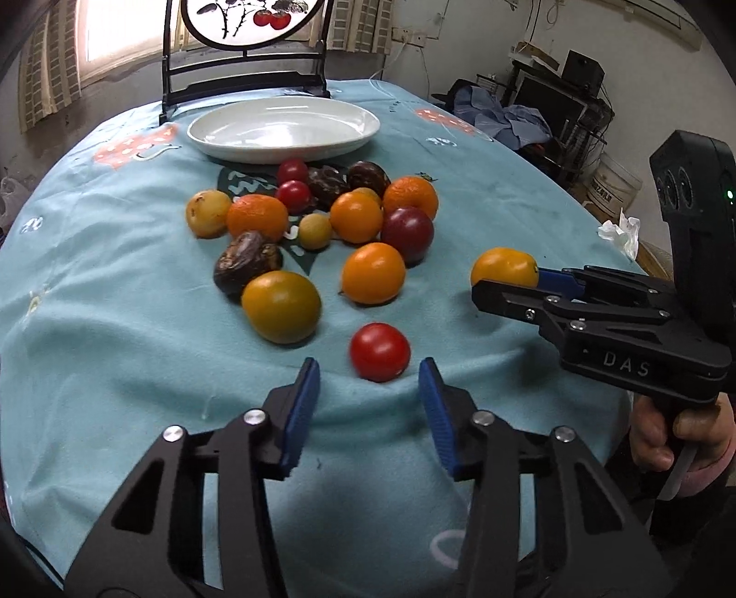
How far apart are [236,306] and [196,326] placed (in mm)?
28

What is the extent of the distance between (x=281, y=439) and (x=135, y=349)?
11.2 centimetres

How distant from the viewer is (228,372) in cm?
11.9

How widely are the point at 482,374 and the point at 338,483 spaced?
0.294 ft

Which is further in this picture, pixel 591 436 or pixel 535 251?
pixel 535 251

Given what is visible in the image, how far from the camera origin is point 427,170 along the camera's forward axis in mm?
316

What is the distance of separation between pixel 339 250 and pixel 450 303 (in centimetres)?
8.7

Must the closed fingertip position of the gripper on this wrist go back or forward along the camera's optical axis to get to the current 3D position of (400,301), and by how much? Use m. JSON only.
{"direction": "forward", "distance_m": 0.049}

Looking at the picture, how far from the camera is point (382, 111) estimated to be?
1.514ft

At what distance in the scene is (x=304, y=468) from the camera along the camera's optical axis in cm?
10.2

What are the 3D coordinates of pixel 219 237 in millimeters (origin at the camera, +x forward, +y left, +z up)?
(193, 114, 41)

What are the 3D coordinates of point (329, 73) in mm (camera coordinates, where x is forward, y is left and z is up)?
(966, 170, 959)

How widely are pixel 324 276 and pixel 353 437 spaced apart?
105 millimetres

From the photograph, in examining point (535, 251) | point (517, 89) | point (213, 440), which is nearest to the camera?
point (213, 440)

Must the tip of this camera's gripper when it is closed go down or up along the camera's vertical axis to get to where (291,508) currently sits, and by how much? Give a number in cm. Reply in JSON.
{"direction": "down", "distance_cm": 5.2}

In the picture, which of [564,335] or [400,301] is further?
[400,301]

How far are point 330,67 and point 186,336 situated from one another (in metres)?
1.289

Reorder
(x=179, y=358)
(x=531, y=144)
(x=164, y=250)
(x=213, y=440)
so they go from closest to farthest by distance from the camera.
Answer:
1. (x=213, y=440)
2. (x=179, y=358)
3. (x=164, y=250)
4. (x=531, y=144)

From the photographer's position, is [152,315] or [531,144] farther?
[531,144]

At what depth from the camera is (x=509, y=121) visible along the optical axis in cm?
96.7

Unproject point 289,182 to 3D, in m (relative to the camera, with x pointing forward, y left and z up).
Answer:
(0.215, 0.065, 0.090)

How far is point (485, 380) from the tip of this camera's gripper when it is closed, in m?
0.064

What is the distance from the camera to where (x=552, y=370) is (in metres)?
0.148

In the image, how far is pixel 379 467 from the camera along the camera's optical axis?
107 millimetres

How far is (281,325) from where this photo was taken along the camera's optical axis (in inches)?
5.17

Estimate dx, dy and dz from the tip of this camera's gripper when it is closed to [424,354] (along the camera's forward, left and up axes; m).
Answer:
(0.027, -0.033, -0.001)

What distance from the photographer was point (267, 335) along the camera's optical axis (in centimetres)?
13.4
